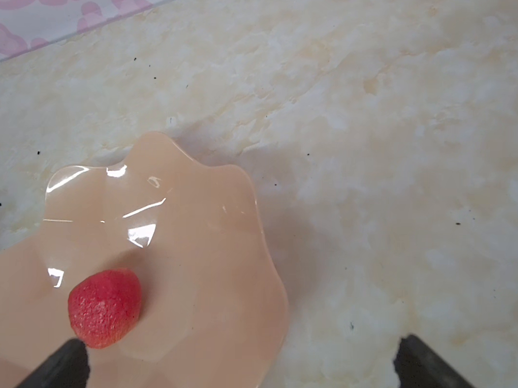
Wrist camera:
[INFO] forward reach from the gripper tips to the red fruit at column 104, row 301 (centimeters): 11.7
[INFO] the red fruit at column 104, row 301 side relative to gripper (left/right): left
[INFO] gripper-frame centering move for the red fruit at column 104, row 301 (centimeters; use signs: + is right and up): (-9.9, -10.6)
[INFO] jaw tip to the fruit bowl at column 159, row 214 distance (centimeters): 22.7
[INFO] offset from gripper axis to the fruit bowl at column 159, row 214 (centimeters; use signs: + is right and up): (-7.2, -8.7)
